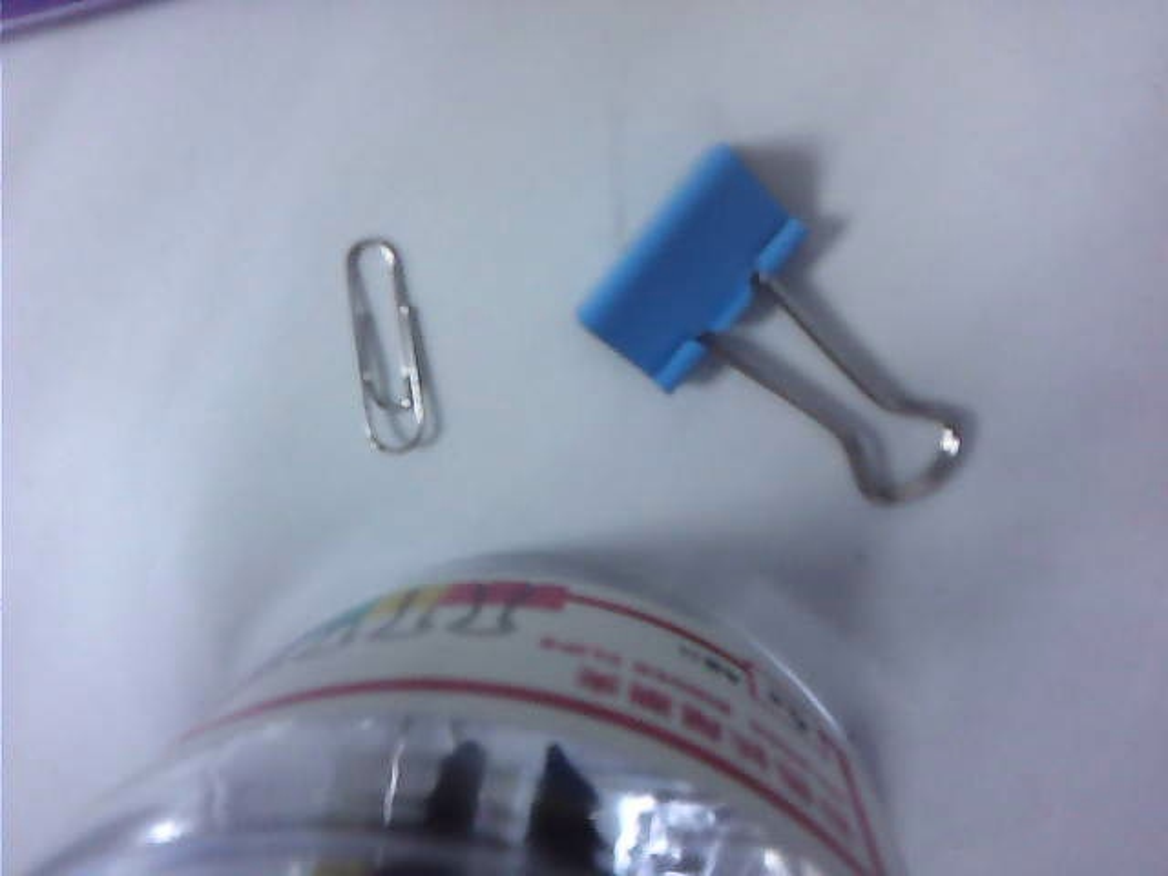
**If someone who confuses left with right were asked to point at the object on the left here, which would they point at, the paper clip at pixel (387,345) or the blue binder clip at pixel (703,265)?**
the blue binder clip

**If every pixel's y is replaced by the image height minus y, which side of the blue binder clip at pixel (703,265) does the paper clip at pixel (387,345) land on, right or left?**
left

